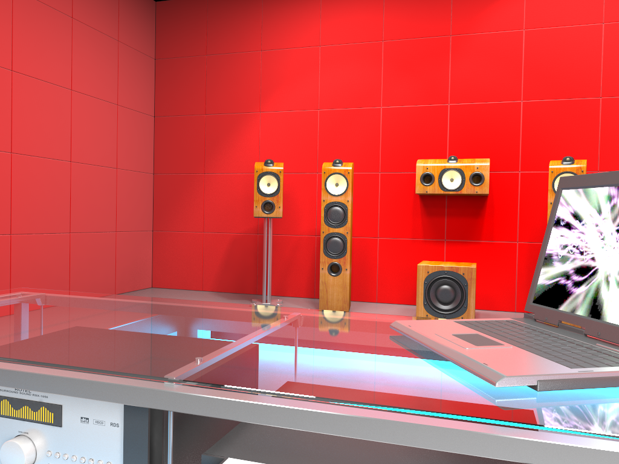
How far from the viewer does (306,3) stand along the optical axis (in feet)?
14.0

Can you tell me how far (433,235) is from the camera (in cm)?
399

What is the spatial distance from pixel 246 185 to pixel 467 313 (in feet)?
6.79

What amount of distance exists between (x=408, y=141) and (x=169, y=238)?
219 cm

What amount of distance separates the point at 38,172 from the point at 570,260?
3.41 meters

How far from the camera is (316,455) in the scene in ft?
2.33

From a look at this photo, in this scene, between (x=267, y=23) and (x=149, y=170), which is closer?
(x=267, y=23)

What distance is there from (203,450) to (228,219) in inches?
146

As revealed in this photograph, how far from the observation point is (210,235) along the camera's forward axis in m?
4.55

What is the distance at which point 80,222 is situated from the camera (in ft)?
12.7

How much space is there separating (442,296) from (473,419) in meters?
2.92

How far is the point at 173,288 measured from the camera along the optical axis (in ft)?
15.3

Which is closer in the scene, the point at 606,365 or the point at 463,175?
the point at 606,365

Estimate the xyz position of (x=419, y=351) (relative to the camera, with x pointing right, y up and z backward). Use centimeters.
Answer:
(17, -18, -80)

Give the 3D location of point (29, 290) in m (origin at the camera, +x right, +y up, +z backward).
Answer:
(-0.70, -0.15, -1.35)

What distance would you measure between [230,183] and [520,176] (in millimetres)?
2262

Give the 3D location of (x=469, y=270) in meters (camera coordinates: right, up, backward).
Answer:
(0.99, -0.24, -3.32)

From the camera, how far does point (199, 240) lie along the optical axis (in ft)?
15.0

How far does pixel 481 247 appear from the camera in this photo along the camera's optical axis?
153 inches

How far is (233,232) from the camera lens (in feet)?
14.7

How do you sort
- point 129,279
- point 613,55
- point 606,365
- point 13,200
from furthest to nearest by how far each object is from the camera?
point 129,279
point 613,55
point 13,200
point 606,365

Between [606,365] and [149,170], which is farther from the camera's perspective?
[149,170]

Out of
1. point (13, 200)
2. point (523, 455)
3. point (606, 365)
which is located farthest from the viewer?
point (13, 200)
